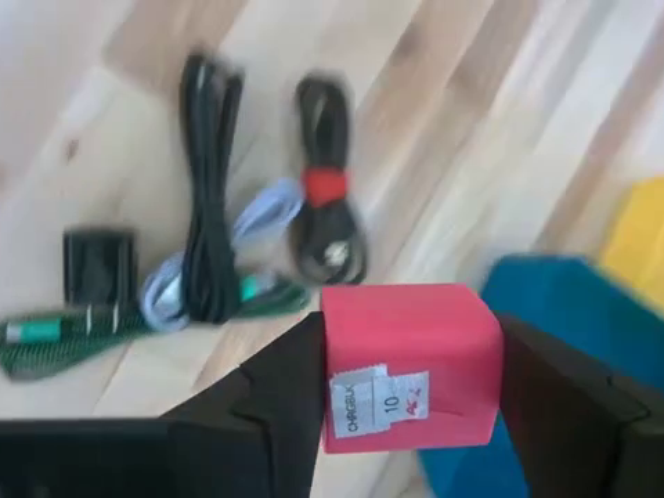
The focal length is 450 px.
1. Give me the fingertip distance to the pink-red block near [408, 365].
The pink-red block near [408, 365] is 17mm away.
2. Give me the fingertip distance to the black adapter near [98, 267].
The black adapter near [98, 267] is 190mm away.
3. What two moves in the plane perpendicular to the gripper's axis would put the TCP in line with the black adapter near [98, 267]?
You'd move 148mm left and 31mm down.
